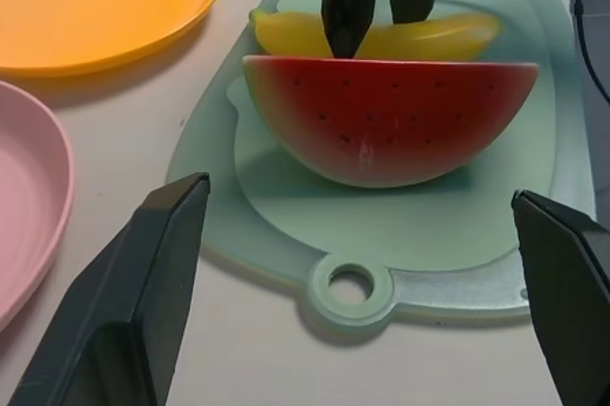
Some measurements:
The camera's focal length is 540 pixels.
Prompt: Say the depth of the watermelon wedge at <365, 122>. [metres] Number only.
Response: 0.229

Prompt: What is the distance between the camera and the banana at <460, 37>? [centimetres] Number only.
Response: 31.9

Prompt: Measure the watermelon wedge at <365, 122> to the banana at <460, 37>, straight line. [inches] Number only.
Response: 4.9

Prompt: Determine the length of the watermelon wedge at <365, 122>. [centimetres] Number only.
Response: 10.8

